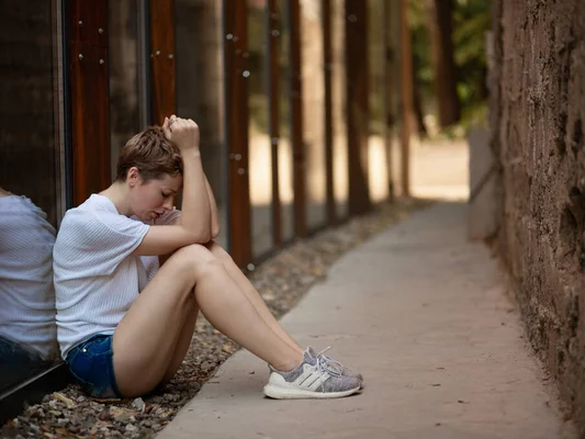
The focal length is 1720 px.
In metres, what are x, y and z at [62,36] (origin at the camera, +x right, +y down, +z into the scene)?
(-0.94, -0.75, 7.02)

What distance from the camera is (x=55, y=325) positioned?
6898mm

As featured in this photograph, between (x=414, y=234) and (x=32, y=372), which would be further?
(x=414, y=234)

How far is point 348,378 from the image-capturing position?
21.8 ft

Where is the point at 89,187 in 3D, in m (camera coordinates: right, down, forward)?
(-0.87, -0.14, 7.35)

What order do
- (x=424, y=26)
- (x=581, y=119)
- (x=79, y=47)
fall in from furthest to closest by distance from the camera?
(x=424, y=26), (x=79, y=47), (x=581, y=119)

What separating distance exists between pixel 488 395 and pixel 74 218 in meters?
1.71

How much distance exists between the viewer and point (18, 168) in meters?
6.38

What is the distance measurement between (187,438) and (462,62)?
3460cm

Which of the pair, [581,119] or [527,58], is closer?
[581,119]

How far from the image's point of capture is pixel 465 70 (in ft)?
139

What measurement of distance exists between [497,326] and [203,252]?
9.31 ft

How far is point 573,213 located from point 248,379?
5.98 ft

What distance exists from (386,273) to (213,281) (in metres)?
6.11

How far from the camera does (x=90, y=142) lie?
737 centimetres

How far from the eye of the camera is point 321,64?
54.2ft

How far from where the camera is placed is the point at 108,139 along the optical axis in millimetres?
7671

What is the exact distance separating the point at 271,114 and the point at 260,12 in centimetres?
94

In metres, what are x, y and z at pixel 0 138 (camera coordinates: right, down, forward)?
(-1.03, -0.29, 6.08)

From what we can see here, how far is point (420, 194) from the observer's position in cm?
2387

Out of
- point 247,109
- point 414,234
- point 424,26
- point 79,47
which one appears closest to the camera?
point 79,47

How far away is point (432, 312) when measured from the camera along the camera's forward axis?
9747mm

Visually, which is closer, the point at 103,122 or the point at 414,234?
the point at 103,122
